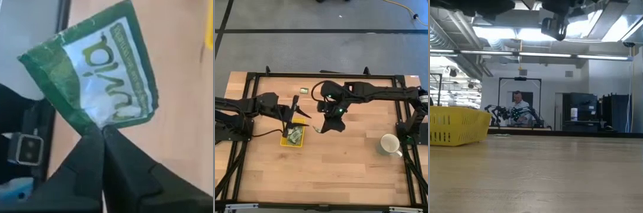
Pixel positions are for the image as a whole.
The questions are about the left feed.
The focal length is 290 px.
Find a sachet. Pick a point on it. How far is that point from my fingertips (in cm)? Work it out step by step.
Where the fingertips would meet: pixel (103, 143), depth ~ 10.9 cm
Sachet: pixel (98, 68), depth ~ 9.8 cm
Ahead = object depth - fingertip depth = 9.8 - 10.9 = -1.1 cm
Right of the fingertips ~ -0.3 cm
Down from the fingertips ~ -2.7 cm
Straight-line distance = sqrt(ahead**2 + right**2 + down**2) = sqrt((-1.1)**2 + (-0.3)**2 + (-2.7)**2) = 2.9 cm
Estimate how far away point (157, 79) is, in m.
0.37
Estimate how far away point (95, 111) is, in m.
0.10
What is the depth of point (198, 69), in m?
0.33
